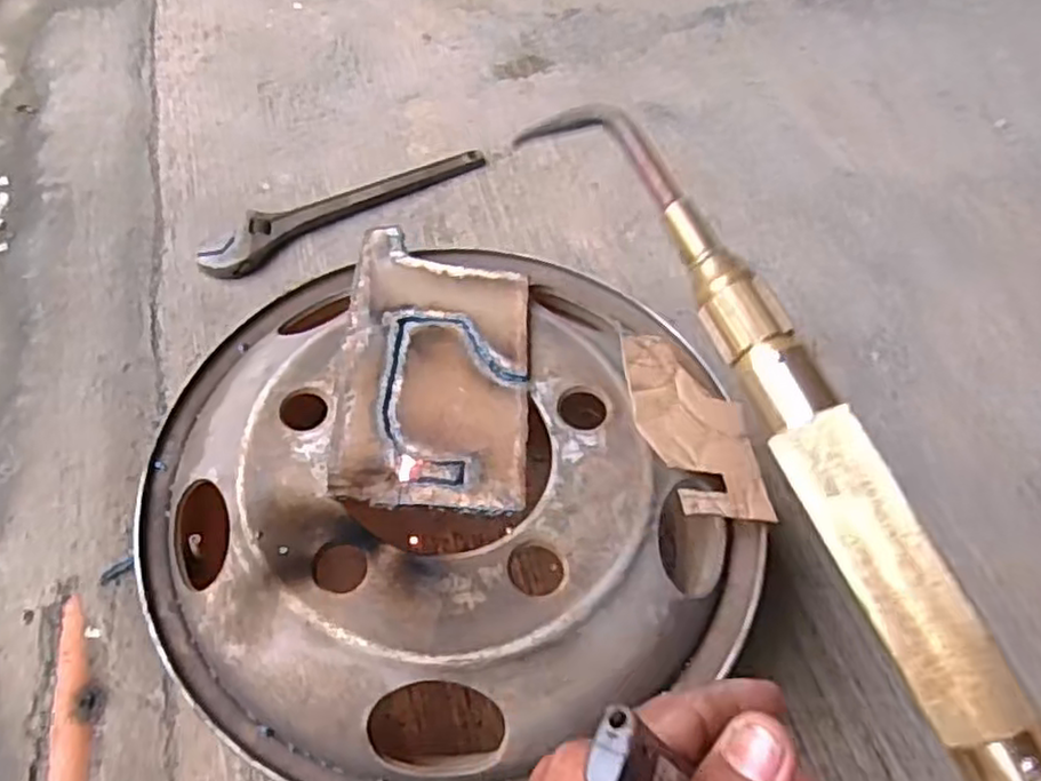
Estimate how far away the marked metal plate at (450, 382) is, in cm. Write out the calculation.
Edges: (390, 227), (390, 510)
True size across the view ≈ 20.6 cm
Size in the image = 510 - 227 = 283 px
Focal length ≈ 770 px
Depth = focal length * true size / size in the image = 770 * 20.6 / 283 = 56.0 cm
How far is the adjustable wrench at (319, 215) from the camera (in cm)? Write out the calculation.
Edges: (203, 273), (470, 150)
True size across the view ≈ 36.9 cm
Size in the image = sqrt((470 - 203)^2 + (273 - 150)^2) = 294 px
Depth = focal length * true size / size in the image = 770 * 36.9 / 294 = 96.6 cm
